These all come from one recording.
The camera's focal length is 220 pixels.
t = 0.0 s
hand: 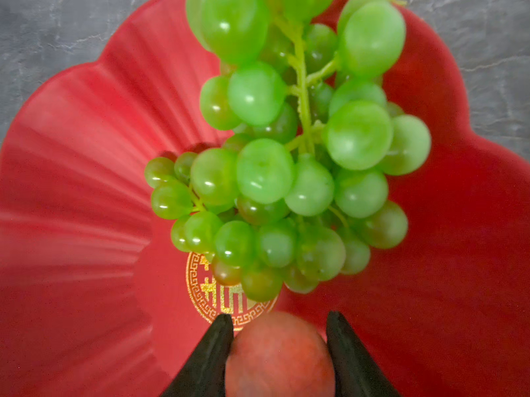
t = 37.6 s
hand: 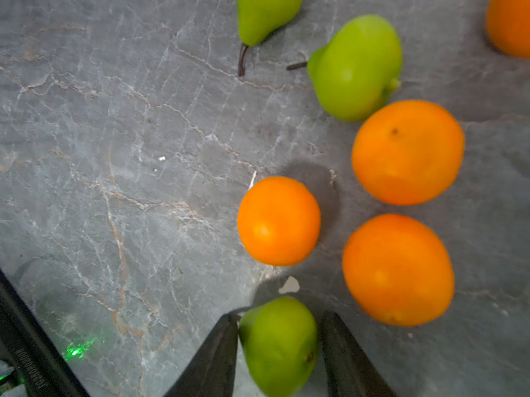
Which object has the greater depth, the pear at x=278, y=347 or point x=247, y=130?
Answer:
point x=247, y=130
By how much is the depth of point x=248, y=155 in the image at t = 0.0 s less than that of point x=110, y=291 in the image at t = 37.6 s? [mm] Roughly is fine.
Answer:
79
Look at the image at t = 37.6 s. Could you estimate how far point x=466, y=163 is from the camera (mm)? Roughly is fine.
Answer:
79
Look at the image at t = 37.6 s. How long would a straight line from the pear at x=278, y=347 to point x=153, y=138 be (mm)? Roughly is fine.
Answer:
123
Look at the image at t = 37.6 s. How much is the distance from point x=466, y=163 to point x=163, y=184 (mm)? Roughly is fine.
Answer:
144
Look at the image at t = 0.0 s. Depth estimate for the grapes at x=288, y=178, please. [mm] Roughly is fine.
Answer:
64
